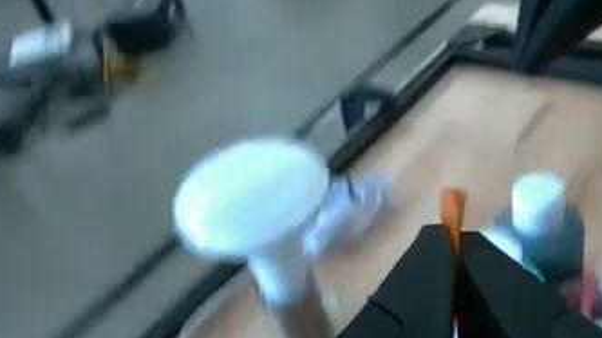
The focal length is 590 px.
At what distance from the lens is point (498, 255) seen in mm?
90

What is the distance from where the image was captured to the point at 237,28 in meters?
3.320

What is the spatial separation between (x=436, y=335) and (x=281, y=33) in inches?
124.59

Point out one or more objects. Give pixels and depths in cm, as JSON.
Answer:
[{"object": "white ball-topped stand", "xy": [253, 205], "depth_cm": 34.4}]

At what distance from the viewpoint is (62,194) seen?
241.5 cm

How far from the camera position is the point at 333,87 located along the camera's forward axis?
255.6cm

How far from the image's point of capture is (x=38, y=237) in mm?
2228

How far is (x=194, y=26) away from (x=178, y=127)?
3.574ft

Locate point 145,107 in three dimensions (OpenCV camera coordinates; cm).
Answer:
(-69.9, -28.6, 283.7)

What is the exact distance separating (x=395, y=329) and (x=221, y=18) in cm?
357.1

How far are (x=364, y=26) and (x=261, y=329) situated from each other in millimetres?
2657

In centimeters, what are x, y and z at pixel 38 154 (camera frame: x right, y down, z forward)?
(-110.3, -6.5, 271.0)

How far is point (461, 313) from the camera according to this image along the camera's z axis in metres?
0.089

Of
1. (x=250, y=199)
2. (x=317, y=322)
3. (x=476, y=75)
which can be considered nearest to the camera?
(x=250, y=199)

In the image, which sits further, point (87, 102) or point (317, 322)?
point (87, 102)

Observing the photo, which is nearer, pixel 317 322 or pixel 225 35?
pixel 317 322

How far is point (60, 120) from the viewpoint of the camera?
2936mm

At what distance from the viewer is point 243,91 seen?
107.24 inches
